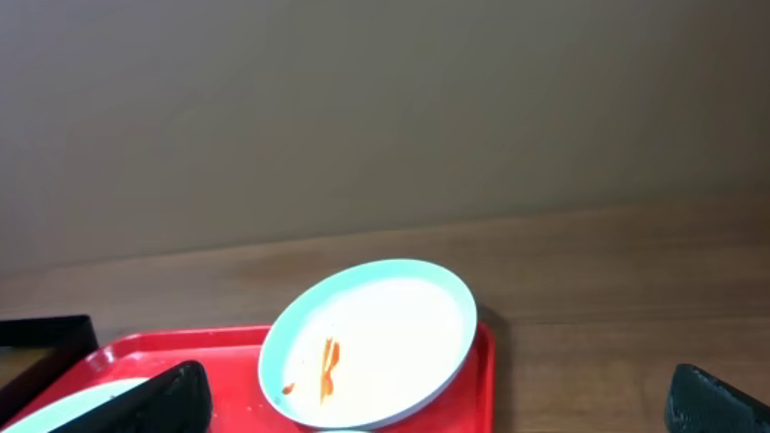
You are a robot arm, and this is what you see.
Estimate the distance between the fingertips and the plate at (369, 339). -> 33.4 centimetres
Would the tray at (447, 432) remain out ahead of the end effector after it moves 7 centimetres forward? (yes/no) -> yes
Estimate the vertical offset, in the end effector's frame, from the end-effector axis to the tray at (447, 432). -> 20.1 centimetres down
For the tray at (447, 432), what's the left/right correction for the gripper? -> 0.5 centimetres to the right
